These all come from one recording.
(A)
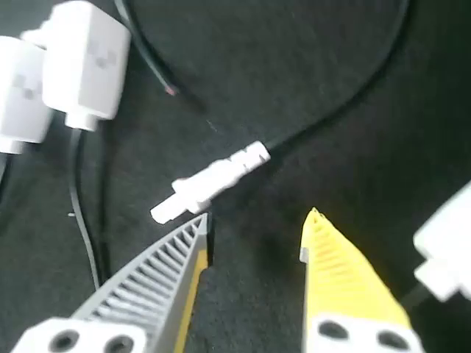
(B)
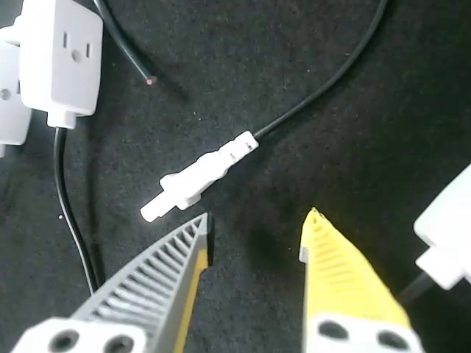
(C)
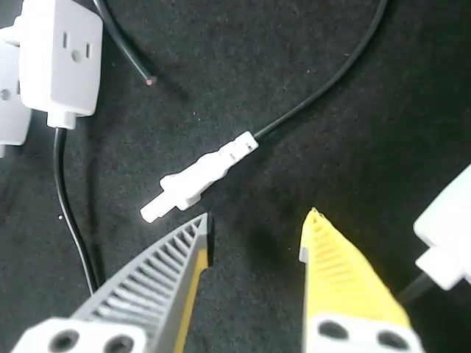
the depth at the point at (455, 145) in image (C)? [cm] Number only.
11.8
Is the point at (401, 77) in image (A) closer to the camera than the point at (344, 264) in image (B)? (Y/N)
N
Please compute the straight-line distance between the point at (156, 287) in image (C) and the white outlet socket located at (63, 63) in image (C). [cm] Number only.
11.1
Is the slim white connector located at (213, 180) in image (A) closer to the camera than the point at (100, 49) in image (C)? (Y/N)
Y
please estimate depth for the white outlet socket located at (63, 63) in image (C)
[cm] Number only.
14.7
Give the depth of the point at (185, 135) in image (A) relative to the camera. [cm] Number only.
16.0
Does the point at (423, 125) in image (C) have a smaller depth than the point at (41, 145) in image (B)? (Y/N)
Y
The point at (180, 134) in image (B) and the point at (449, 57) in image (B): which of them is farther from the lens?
point at (180, 134) in image (B)
